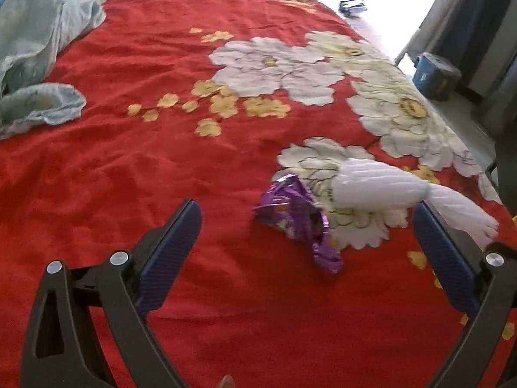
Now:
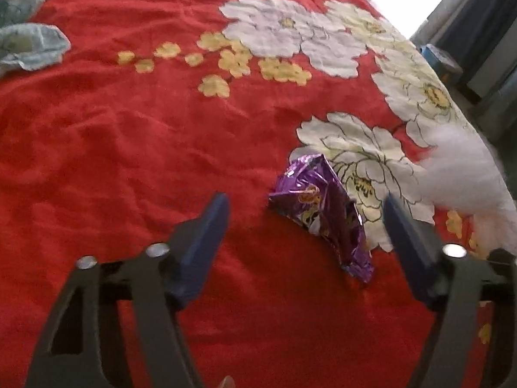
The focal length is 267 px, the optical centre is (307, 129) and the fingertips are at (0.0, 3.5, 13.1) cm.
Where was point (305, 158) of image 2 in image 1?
[283, 178]
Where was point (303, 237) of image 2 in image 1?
[284, 240]
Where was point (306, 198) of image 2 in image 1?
[282, 209]
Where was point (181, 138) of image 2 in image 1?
[184, 171]
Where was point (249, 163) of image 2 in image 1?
[238, 186]
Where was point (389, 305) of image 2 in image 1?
[360, 293]
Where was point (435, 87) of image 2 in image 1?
[412, 100]
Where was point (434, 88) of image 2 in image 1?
[410, 101]
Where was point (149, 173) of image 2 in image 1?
[161, 199]
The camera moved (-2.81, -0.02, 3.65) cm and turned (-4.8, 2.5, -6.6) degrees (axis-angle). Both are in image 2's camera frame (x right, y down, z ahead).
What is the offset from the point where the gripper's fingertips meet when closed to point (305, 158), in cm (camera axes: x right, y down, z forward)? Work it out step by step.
Match in image 1: (283, 178)
Lens distortion: small
Corrected for the turn = (283, 178) rotated by (4.8, -2.5, 6.6) degrees = (267, 152)
Disparity in x = 267 - 305 = -38 px
Pixels from centre = 267 - 307 = -40 px
Depth = (focal length × move right - pixels from centre × move ahead) / disparity = (267 × (-2.81) - (-40) × 3.65) / (-38) = (-750.27 - (-146)) / (-38) = -604.27 / (-38) = 15.9 cm
Right of the camera = (x - centre x) × depth / focal length = (305 - 307) × 15.9 / 267 = -0.1 cm
Down from the camera = (y - centre y) × depth / focal length = (158 - 129) × 15.9 / 267 = 1.7 cm
From the fingertips = (right, down, depth) - fingertips = (-0.1, 1.7, 15.9) - (0.0, 3.5, 13.1) = (-0.1, -1.8, 2.8) cm
Between the fingers? no
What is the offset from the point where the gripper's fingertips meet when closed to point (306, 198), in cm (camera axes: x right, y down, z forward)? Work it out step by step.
Match in image 1: (282, 209)
Lens distortion: small
Corrected for the turn = (282, 209) rotated by (4.8, -2.5, 6.6) degrees = (263, 182)
Disparity in x = 263 - 306 = -43 px
Pixels from centre = 263 - 307 = -44 px
Depth = (focal length × move right - pixels from centre × move ahead) / disparity = (267 × (-2.81) - (-44) × 3.65) / (-43) = (-750.27 - (-160.6)) / (-43) = -589.67 / (-43) = 13.7 cm
Right of the camera = (x - centre x) × depth / focal length = (306 - 307) × 13.7 / 267 = -0.1 cm
Down from the camera = (y - centre y) × depth / focal length = (198 - 129) × 13.7 / 267 = 3.5 cm
From the fingertips = (right, down, depth) - fingertips = (-0.1, 3.5, 13.7) - (0.0, 3.5, 13.1) = (-0.1, 0.0, 0.6) cm
Between the fingers? maybe
